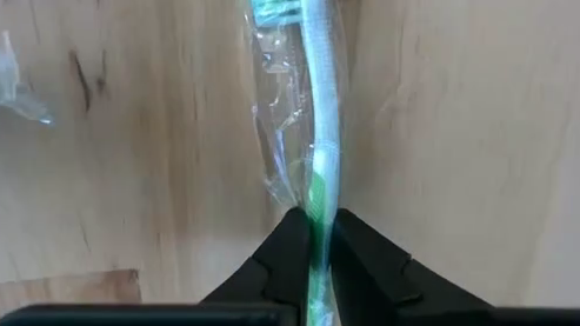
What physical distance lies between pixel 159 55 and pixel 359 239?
5.3 centimetres

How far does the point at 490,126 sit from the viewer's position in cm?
7.5

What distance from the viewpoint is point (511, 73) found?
0.07 metres

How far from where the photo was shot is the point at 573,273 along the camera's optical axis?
0.10 meters

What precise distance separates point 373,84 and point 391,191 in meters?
0.02

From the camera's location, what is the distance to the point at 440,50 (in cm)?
6.8

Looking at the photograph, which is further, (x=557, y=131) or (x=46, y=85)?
(x=557, y=131)

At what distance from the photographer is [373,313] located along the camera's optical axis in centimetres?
6.7

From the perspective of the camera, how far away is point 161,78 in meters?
0.06

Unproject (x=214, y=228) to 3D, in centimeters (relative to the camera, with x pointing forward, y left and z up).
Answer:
(7.4, 1.5, -1.3)

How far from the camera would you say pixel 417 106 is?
0.239 ft

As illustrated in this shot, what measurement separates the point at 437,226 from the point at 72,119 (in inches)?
2.91

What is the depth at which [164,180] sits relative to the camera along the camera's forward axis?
0.07m

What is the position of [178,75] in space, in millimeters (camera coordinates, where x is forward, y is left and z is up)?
(62, 18, 14)

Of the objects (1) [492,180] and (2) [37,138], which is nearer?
(2) [37,138]

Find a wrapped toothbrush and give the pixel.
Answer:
(310,127)

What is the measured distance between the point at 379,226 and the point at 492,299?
0.04 m
